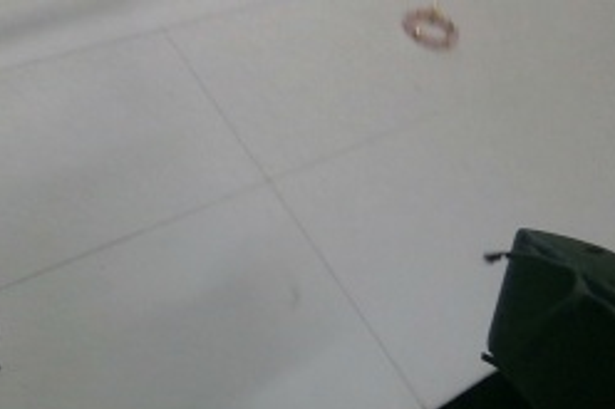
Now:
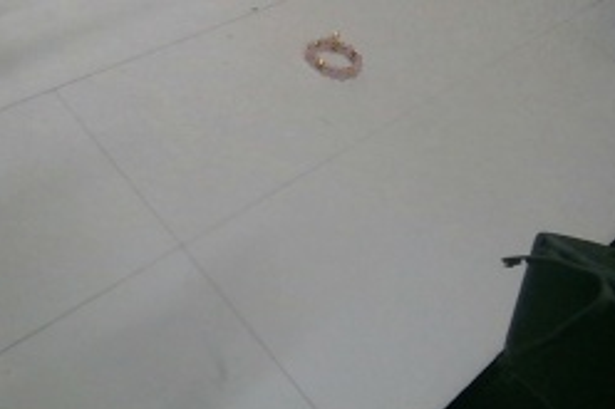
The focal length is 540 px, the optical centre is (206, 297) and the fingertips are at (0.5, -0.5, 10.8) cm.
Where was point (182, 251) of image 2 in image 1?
[268, 186]
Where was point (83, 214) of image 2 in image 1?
[177, 141]
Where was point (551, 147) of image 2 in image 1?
out of view
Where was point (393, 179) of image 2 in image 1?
[477, 148]
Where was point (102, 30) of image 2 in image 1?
out of view
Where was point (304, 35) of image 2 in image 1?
[404, 4]
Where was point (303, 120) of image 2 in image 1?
[395, 83]
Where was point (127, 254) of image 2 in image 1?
[215, 182]
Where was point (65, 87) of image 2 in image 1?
[173, 29]
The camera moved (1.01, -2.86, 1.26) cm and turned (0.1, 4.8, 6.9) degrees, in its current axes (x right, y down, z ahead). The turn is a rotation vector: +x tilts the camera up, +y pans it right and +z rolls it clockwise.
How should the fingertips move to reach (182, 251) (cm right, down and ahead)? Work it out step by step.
Same point in image 1: (268, 186)
Lens distortion: small
Corrected for the turn = (268, 186) rotated by (-0.1, -4.8, -6.9) degrees = (209, 184)
Parallax in y = 184 - 251 = -67 px
Pixels from centre = 184 - 297 = -113 px
Depth = (focal length · move down - pixels from centre · move ahead) / parallax = (540 · (-2.86) - (-113) · 1.26) / (-67) = (-1544.4 - (-142.38)) / (-67) = -1402.02 / (-67) = 20.9 cm
Right of the camera = (x - centre x) · depth / focal length = (182 - 206) · 20.9 / 540 = -0.9 cm
Down from the camera = (y - centre y) · depth / focal length = (251 - 297) · 20.9 / 540 = -1.8 cm
Offset = (right, down, depth) - fingertips = (-0.9, -1.8, 20.9) - (0.5, -0.5, 10.8) = (-1.4, -1.3, 10.1) cm
Is that point where the fingertips would close? no
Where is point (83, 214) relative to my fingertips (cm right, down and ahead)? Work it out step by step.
Same point in image 1: (177, 141)
Lens distortion: small
Corrected for the turn = (177, 141) rotated by (-0.1, -4.8, -6.9) degrees = (113, 148)
Parallax in y = 148 - 214 = -66 px
Pixels from centre = 148 - 297 = -149 px
Depth = (focal length · move down - pixels from centre · move ahead) / parallax = (540 · (-2.86) - (-149) · 1.26) / (-66) = (-1544.4 - (-187.74)) / (-66) = -1356.66 / (-66) = 20.6 cm
Right of the camera = (x - centre x) · depth / focal length = (83 - 206) · 20.6 / 540 = -4.7 cm
Down from the camera = (y - centre y) · depth / focal length = (214 - 297) · 20.6 / 540 = -3.2 cm
Offset = (right, down, depth) - fingertips = (-4.7, -3.2, 20.6) - (0.5, -0.5, 10.8) = (-5.2, -2.7, 9.8) cm
Is that point where the fingertips would close? no
